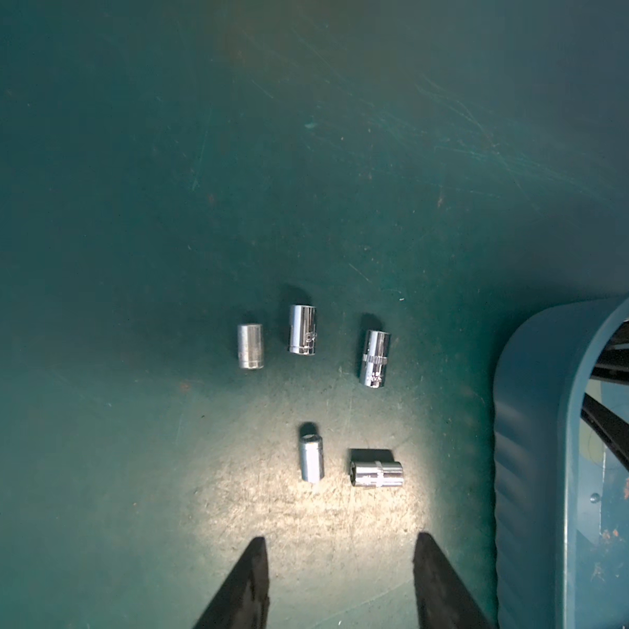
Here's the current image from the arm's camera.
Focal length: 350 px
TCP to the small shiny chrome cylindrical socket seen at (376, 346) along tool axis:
81 mm
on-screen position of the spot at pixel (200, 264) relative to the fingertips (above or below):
Above
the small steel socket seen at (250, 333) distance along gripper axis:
74 mm
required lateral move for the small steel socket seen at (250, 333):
Left
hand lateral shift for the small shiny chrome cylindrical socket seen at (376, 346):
Right: 16 mm
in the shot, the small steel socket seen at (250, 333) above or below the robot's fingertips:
Above
